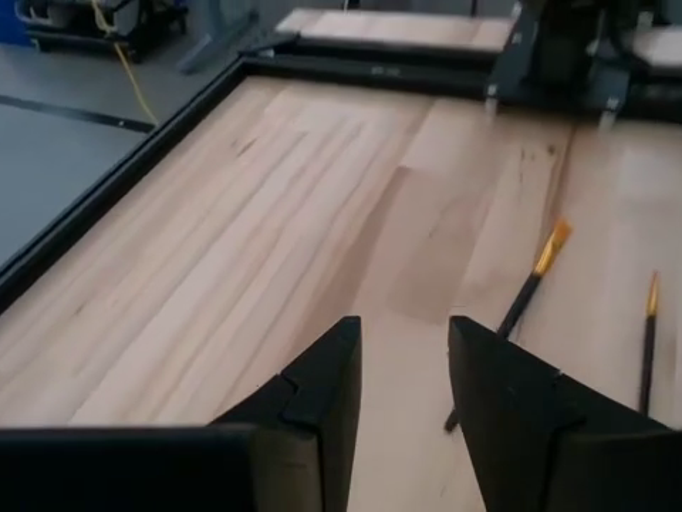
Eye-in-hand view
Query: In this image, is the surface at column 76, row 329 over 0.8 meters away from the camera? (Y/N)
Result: N
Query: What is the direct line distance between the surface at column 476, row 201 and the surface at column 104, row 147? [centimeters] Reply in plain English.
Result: A straight line from the surface at column 476, row 201 to the surface at column 104, row 147 would be 218.3 centimeters long.
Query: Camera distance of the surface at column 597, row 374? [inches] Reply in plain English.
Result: In camera coordinates, the surface at column 597, row 374 has a depth of 10.6 inches.
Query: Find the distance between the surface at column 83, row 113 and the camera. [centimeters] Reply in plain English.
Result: Along the camera's viewing axis, the surface at column 83, row 113 is 239.1 centimeters out.
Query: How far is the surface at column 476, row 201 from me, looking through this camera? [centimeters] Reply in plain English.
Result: Along the camera's viewing axis, the surface at column 476, row 201 is 38.0 centimeters out.
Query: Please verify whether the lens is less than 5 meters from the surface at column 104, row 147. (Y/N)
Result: Y
